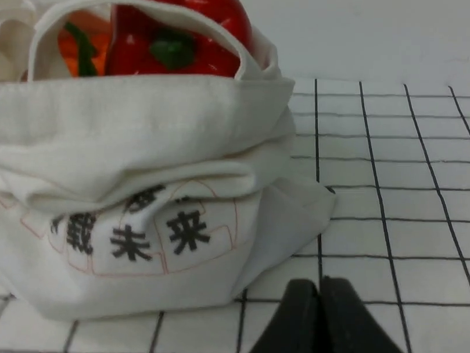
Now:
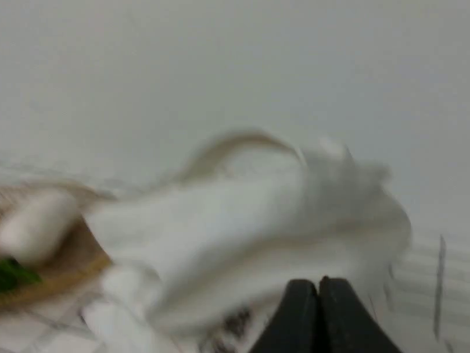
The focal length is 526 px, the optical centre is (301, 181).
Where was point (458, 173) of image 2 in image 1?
[322, 5]
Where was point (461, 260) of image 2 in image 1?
[336, 98]
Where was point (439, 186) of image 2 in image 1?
[305, 24]
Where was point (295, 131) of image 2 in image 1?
out of view
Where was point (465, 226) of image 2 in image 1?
[337, 64]
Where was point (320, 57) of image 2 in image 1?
out of view
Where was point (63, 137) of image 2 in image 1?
out of view
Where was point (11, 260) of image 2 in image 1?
out of view
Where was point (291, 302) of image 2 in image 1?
on the gripper
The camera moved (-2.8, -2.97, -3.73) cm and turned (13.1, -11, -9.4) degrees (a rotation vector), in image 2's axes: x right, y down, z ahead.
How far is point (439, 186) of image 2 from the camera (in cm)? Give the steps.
In image 1: (305, 24)
Lens distortion: small
Corrected for the turn = (305, 24) rotated by (-13.1, 11, 9.4) degrees = (421, 157)
Parallax in y = 157 - 186 = -29 px
Pixels from centre = 157 - 181 = -24 px
Depth = (focal length * move down - pixels from centre * move ahead) / parallax = (526 * (-2.97) - (-24) * (-3.73)) / (-29) = (-1562.22 - 89.52) / (-29) = -1651.74 / (-29) = 57.0 cm
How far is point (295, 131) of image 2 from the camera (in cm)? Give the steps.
In image 1: out of view, so can't triangulate
Depth: about 59.8 cm
